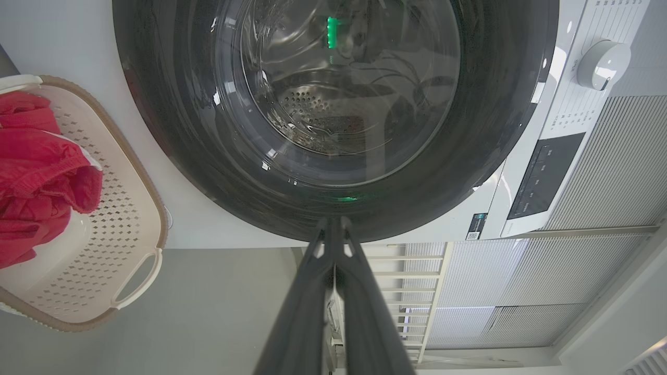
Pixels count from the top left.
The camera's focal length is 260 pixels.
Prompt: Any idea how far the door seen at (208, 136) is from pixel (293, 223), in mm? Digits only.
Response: 188

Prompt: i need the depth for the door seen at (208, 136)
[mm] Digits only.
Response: 376

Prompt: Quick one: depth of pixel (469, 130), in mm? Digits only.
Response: 336

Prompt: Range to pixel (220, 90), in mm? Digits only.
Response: 361

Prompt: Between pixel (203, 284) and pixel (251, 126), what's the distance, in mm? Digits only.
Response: 643

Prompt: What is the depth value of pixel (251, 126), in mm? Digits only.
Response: 400

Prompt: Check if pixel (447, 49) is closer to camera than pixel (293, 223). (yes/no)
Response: yes

